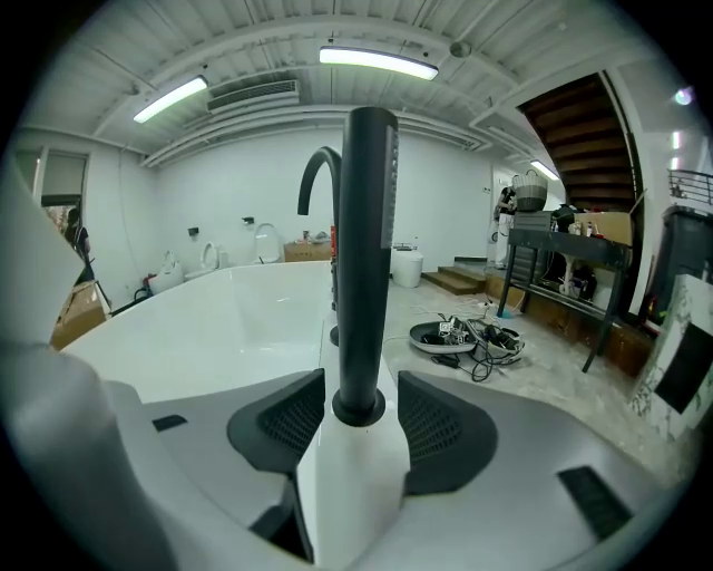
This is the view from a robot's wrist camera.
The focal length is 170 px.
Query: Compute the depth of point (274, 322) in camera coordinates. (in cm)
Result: 102.1 cm.
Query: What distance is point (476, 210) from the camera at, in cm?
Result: Close to 331.0 cm.
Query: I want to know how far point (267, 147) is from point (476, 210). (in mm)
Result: The distance is about 4682 mm.
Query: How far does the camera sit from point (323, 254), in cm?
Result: That's 216.6 cm.
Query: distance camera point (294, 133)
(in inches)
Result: Close to 95.6 in.
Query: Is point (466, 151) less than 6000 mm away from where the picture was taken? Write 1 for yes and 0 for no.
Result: 1
